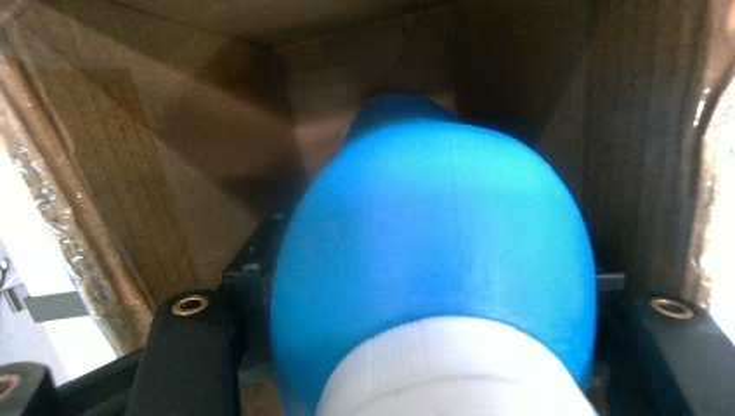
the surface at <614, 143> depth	7 cm
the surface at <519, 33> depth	11 cm
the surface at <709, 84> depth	5 cm
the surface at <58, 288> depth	27 cm
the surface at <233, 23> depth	12 cm
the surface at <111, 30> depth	7 cm
